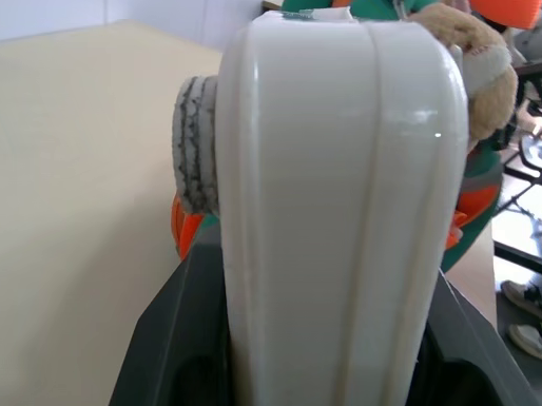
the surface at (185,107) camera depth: 2.6 in.
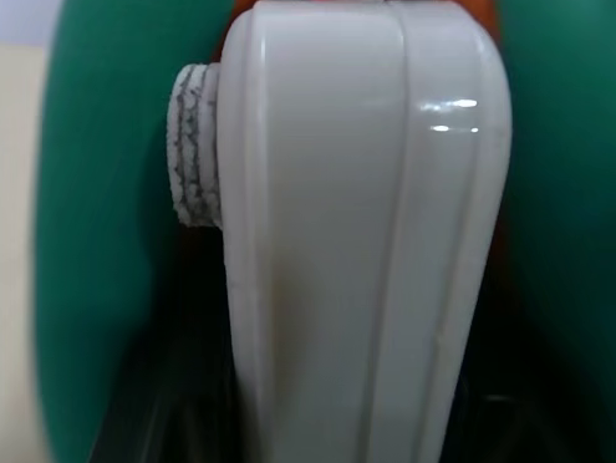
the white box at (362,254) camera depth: 2.1 in.
